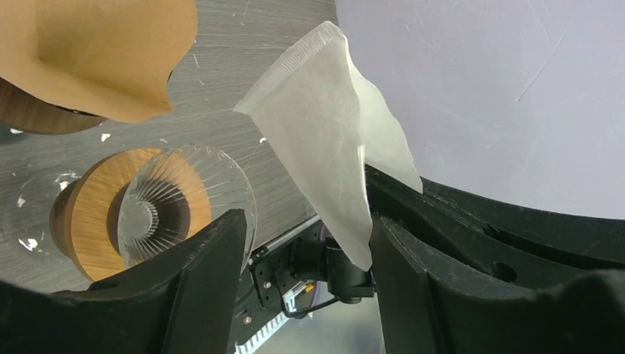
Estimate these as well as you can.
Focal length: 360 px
I'd like to know the distance between the surface at (437, 53) and the surface at (417, 260). In millimeters, please.
About 665 mm.
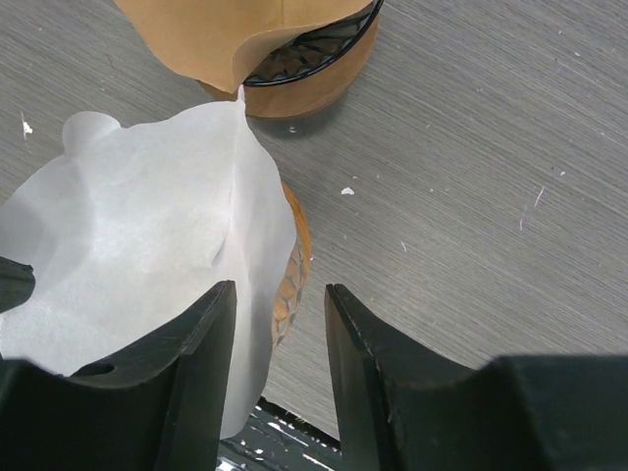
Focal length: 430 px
I'd like to know the distance between the surface at (95, 394) and the surface at (381, 143). In millimeters, please.
About 329 mm.
